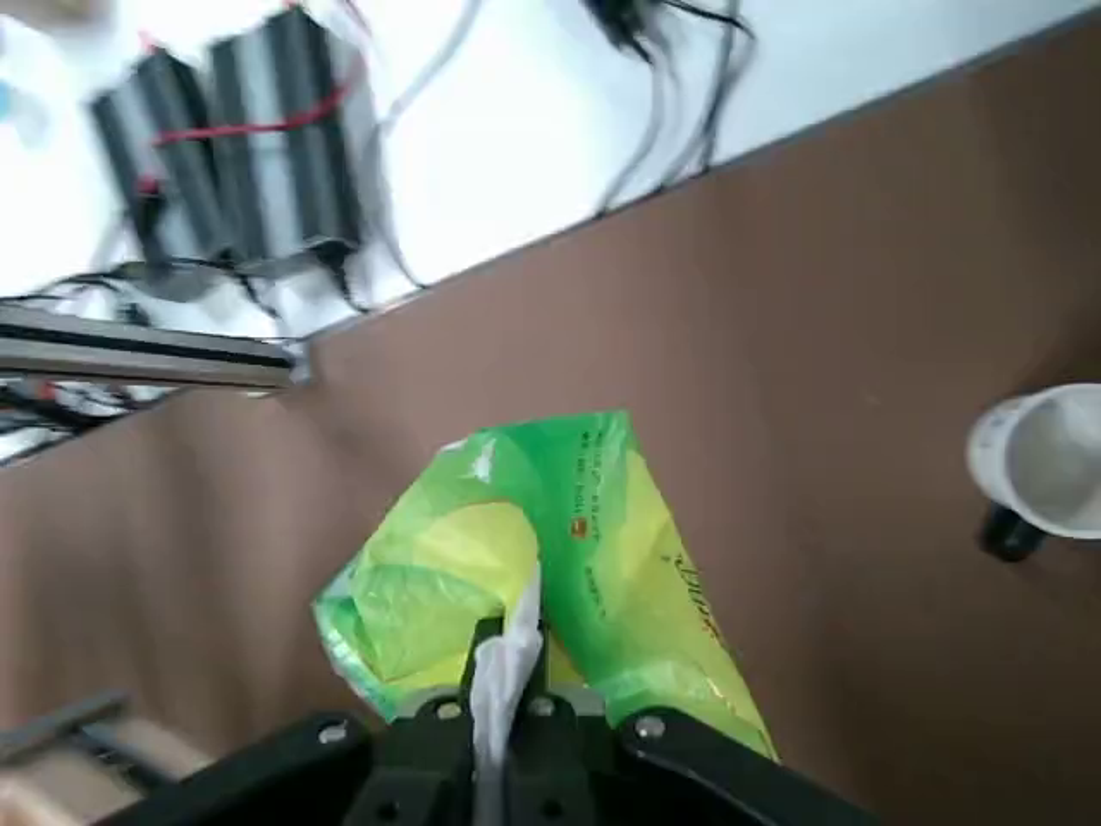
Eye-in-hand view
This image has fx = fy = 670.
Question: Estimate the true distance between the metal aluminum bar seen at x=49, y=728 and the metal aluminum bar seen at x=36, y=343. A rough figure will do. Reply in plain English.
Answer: Approximately 11 inches.

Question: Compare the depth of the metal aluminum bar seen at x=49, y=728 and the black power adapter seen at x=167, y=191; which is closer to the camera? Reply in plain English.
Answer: The metal aluminum bar sits closer.

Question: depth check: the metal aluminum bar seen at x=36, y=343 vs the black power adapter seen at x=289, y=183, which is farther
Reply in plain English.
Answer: Farther: the black power adapter

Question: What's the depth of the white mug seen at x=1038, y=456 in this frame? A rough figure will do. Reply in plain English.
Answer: Depth: 19 inches.

